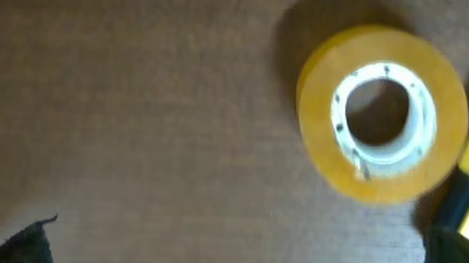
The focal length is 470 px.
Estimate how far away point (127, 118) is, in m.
0.174
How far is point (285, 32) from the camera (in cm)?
16.3
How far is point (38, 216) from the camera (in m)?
0.185
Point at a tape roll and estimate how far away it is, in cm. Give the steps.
Pixel: (383, 174)
Opposite edges: (381, 26), (381, 203)
Span in the image = 203 - 26 = 177 px
True span ≈ 5.9 cm
Distance from the camera = focal length * true span / span in the image = 470 * 5.9 / 177 = 15.7 cm
